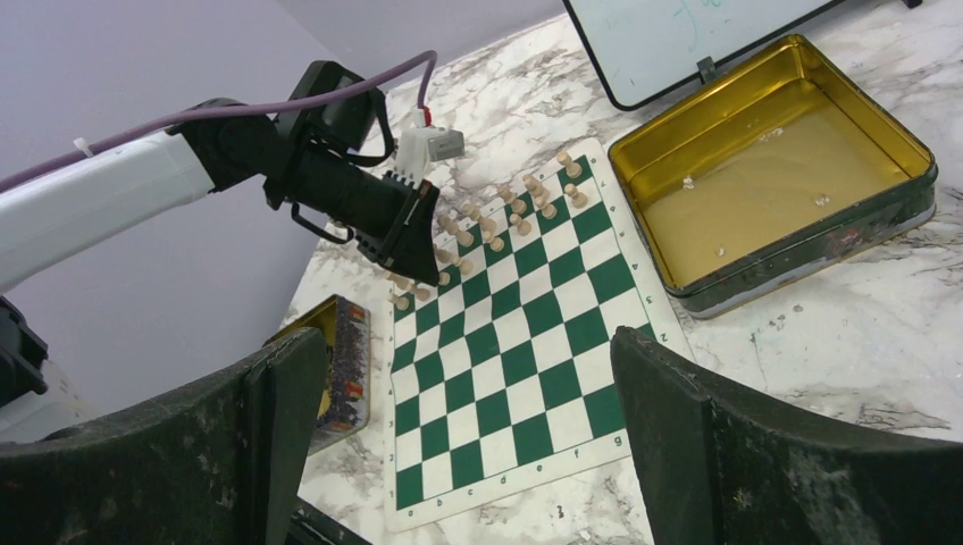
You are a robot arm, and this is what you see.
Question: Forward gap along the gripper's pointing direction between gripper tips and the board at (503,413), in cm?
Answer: 11.5 cm

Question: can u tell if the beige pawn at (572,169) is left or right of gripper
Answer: right

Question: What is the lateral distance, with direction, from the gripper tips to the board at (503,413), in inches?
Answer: 0.9 in right

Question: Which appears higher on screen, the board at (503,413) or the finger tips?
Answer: the finger tips

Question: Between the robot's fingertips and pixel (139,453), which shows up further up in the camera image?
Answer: the robot's fingertips

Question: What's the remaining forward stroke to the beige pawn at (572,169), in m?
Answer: 0.347 m

